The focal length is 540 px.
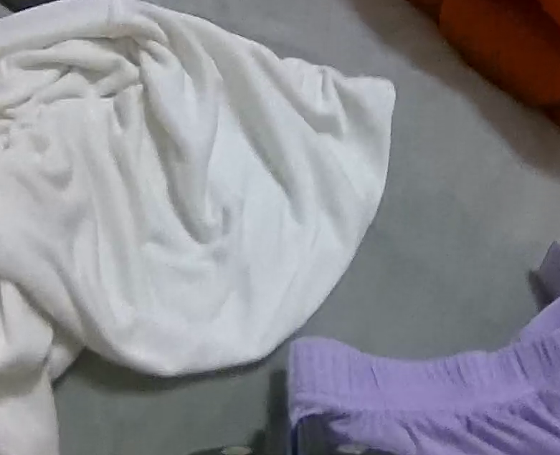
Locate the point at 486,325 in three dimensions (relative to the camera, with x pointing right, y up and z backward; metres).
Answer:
(0.093, -0.042, -0.225)

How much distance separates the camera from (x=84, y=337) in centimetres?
13.5

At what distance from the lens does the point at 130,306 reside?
0.507ft

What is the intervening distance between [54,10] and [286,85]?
4.27 inches

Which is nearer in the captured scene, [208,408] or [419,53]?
[208,408]

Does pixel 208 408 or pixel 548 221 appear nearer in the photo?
pixel 208 408

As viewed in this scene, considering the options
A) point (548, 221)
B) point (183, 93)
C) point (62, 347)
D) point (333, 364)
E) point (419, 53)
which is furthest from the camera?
point (419, 53)

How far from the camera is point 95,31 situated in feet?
0.64

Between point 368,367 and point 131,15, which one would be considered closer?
point 368,367

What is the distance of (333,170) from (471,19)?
0.26m

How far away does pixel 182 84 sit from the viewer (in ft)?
0.66

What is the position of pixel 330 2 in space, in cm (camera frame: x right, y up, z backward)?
(3.7, 16.9, -37.6)

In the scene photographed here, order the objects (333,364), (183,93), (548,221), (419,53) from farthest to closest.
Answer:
1. (419,53)
2. (548,221)
3. (183,93)
4. (333,364)

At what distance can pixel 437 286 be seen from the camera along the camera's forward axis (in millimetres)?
227

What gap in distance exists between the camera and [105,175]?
0.17 meters

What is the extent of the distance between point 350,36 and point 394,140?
0.347 ft

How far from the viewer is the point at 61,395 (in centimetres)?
13.7

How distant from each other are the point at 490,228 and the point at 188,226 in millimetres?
168

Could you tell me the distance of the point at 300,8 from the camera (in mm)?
348

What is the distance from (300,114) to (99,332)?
0.473ft

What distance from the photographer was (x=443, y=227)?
0.26m

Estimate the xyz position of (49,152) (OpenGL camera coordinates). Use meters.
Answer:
(-0.068, 0.024, -0.149)

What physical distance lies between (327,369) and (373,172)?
11.1 centimetres
